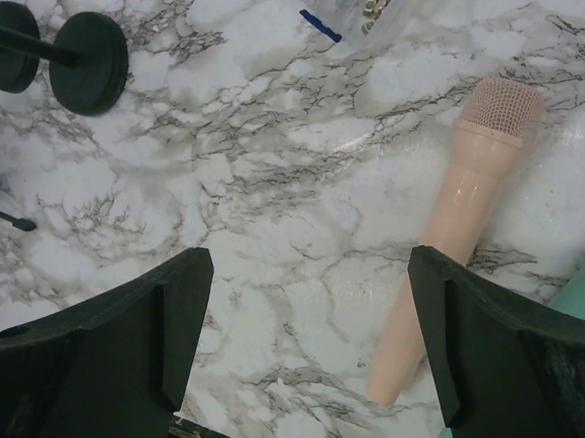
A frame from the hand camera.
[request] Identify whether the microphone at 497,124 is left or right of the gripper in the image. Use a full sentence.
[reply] The microphone at 497,124 lies to the gripper's right.
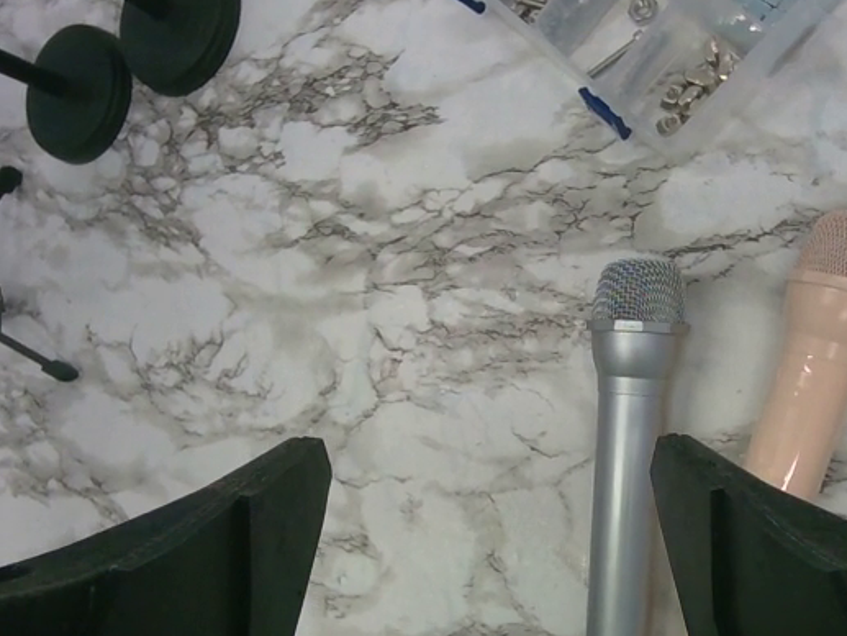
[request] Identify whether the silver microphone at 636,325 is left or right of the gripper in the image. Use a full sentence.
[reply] The silver microphone at 636,325 lies to the gripper's right.
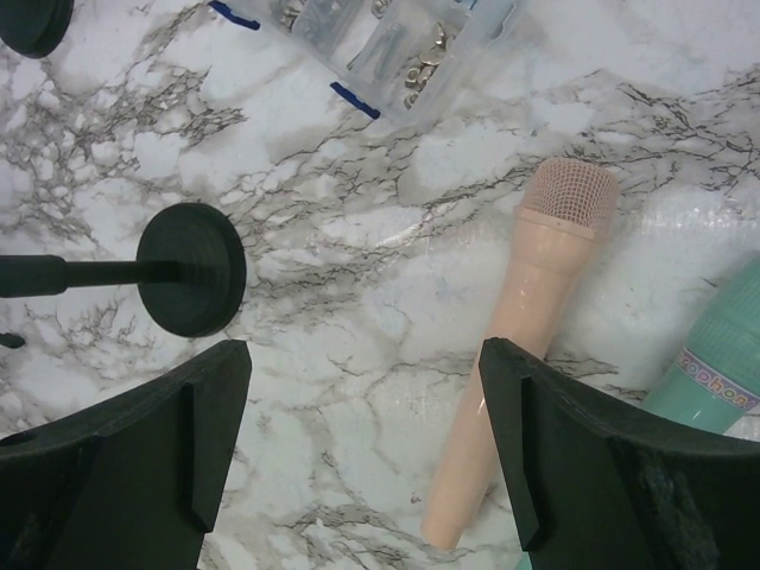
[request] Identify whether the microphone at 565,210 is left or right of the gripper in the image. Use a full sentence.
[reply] The microphone at 565,210 lies to the gripper's right.
